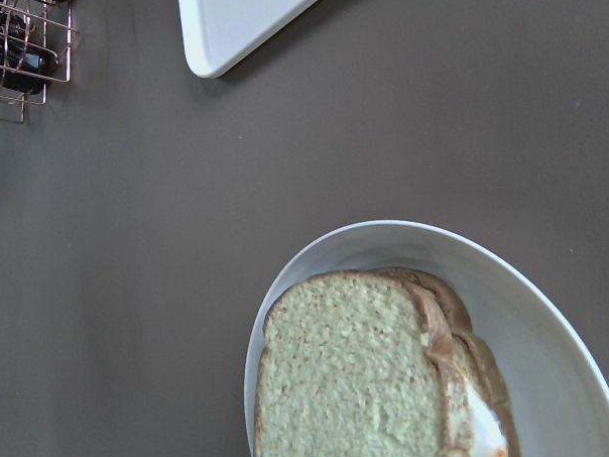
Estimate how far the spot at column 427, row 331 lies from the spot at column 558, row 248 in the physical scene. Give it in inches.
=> Around 2.7 inches, point to point.
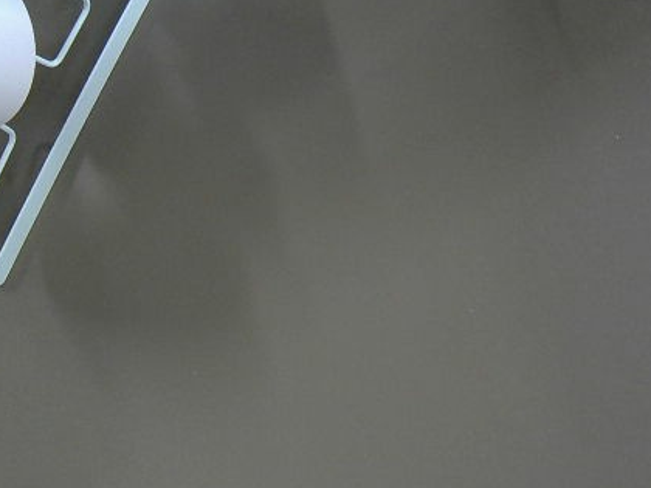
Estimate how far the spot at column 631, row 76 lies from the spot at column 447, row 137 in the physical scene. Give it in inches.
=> Around 3.9 inches, point to point.
